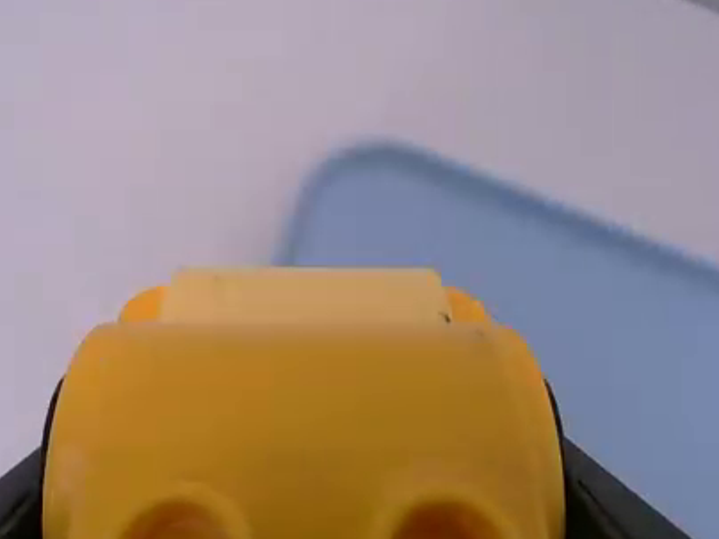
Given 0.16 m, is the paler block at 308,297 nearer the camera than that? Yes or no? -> Yes
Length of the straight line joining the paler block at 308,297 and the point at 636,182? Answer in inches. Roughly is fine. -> About 9 in
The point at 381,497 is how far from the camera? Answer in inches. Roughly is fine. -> About 3 in
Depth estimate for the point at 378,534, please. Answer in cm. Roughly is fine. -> About 7 cm
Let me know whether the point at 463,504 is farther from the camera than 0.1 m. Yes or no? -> No
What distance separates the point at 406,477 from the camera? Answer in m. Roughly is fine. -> About 0.07 m
